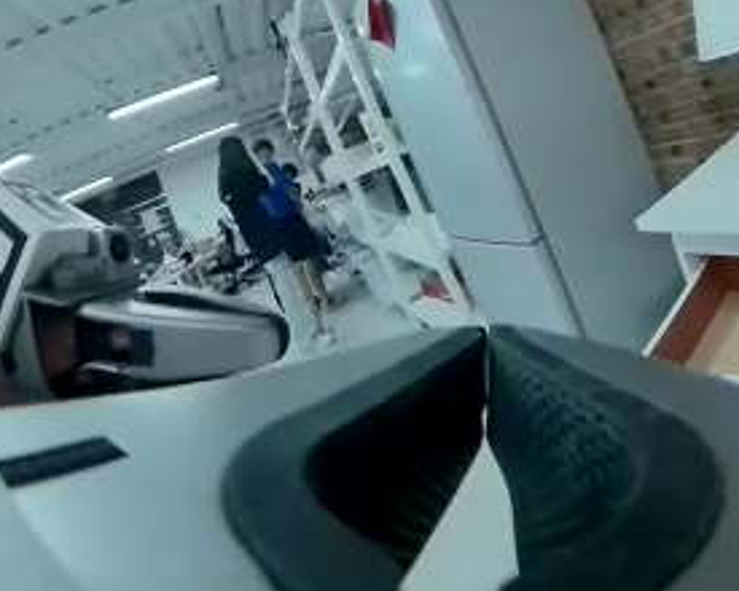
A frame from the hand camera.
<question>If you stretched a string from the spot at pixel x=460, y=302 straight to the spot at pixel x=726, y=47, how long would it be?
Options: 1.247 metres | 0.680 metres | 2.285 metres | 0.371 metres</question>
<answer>1.247 metres</answer>
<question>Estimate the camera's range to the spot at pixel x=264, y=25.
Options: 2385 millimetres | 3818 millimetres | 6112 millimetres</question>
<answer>3818 millimetres</answer>
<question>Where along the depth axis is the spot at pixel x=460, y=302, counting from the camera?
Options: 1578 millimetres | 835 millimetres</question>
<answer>1578 millimetres</answer>
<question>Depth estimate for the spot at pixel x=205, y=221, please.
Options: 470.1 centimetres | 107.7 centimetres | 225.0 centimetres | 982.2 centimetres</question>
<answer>470.1 centimetres</answer>
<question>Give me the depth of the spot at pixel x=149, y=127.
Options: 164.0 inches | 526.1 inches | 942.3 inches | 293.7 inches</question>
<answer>164.0 inches</answer>
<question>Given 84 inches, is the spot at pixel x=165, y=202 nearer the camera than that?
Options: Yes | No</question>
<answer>No</answer>
